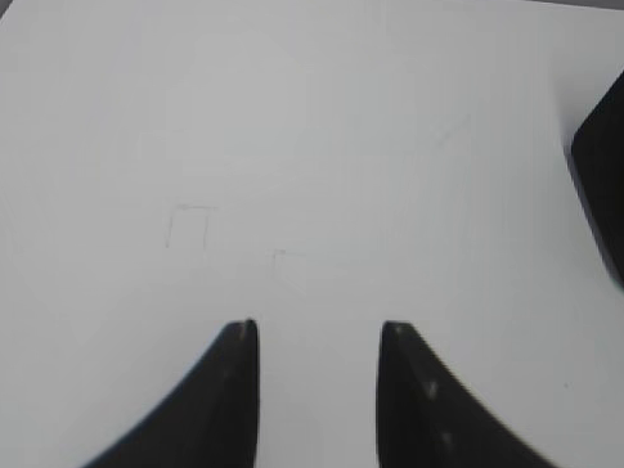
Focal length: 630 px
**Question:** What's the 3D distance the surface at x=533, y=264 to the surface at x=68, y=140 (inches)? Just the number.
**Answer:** 13.8

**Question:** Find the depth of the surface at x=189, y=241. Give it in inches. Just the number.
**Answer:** 16.8

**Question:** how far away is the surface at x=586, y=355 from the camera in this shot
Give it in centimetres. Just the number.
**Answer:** 38.7

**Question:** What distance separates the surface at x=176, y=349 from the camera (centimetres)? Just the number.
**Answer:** 37.5

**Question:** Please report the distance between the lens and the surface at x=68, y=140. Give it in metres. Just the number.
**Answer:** 0.482

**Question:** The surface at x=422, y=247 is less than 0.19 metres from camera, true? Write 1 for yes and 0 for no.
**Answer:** 0

